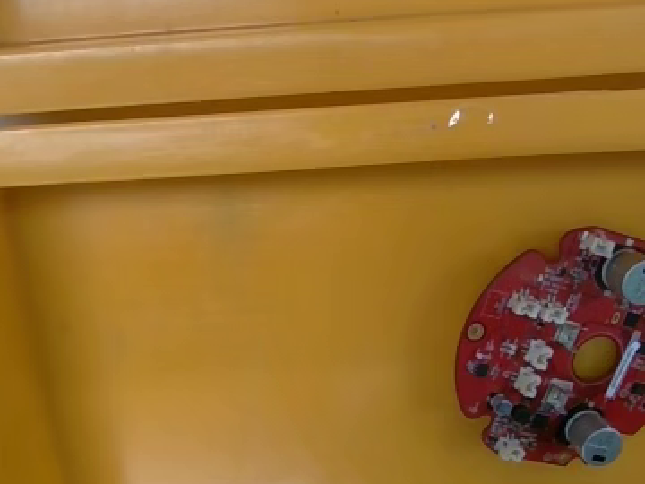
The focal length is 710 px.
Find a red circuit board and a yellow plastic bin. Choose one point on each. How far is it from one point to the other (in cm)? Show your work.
Red circuit board: at (567, 302), depth ≈ 24.6 cm
Yellow plastic bin: at (210, 221), depth ≈ 24.7 cm
Gap in the image plane ≈ 12.8 cm
Depth gap = 24.7 − 24.6 = 0.1 cm
Straight-line distance = √(gap in the image plane² + depth gap²) = √(12.8² + 0.1²) = 12.8 cm
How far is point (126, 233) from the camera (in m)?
0.25
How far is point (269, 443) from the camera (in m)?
0.28
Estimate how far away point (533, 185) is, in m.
0.24
